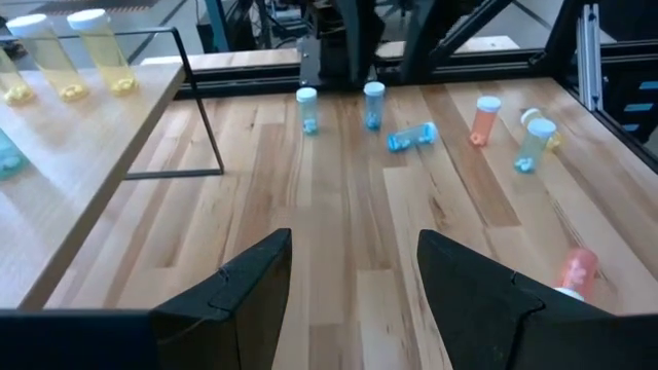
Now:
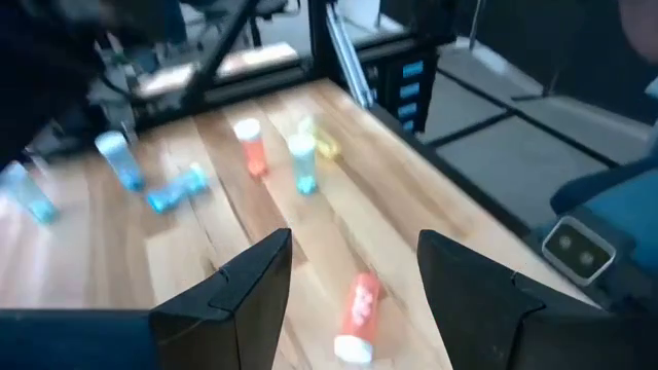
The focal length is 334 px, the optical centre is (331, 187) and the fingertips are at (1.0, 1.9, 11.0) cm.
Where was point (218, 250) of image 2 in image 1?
[440, 191]
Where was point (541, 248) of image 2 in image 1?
out of view
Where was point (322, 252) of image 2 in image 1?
[535, 222]
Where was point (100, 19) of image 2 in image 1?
out of view
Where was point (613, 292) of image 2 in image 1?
out of view
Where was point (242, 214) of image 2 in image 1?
[461, 170]
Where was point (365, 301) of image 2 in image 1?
[578, 273]
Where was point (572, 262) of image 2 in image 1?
out of view
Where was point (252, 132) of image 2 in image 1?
[493, 106]
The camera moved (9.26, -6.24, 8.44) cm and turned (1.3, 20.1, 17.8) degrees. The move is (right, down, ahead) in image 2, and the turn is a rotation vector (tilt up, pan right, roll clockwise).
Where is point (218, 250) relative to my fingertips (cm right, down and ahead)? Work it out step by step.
Match in image 1: (440, 191)
Lens distortion: small
Corrected for the turn = (440, 191) rotated by (-1.3, -20.1, -17.8) degrees = (318, 184)
Disparity in x = 318 − 218 = 100 px
Pixels from centre = 318 − 331 = -13 px
Depth = (focal length × move right − pixels from centre × move ahead) ÷ disparity = (334 × 9.26 − (-13) × 8.44) ÷ 100 = (3092.84 − (-109.72)) ÷ 100 = 3202.56 ÷ 100 = 32.0 cm
Right of the camera = (x − centre x) × depth ÷ focal length = (218 − 331) × 32.0 ÷ 334 = -10.8 cm
Down from the camera = (y − centre y) × depth ÷ focal length = (250 − 187) × 32.0 ÷ 334 = 6.0 cm
Offset = (right, down, depth) − fingertips = (-10.8, 6.0, 32.0) − (1.0, 1.9, 11.0) = (-11.8, 4.1, 21.0) cm
Between the fingers? no
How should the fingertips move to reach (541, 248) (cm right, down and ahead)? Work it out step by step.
Match in image 1: out of view, so can't triangulate
Depth by eye ≈ 29.8 cm
Right of the camera ≈ 19.0 cm
Down from the camera ≈ 5.5 cm
Offset = (right, down, depth) − fingertips = (19.0, 5.5, 29.8) − (1.0, 1.9, 11.0) = (18.0, 3.6, 18.8) cm
Between the fingers? no
